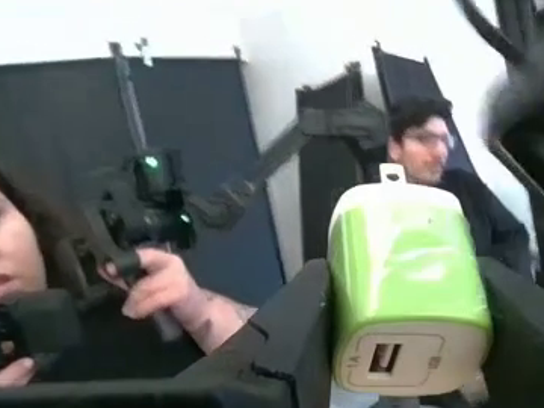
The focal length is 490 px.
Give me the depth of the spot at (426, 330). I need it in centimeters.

8.2 cm.

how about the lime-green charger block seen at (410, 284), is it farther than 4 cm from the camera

Yep.

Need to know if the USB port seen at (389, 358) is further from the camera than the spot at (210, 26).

Nope.

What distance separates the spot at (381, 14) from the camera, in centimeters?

249.7 cm.

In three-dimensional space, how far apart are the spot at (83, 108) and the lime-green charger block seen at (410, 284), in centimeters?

257.9 cm.

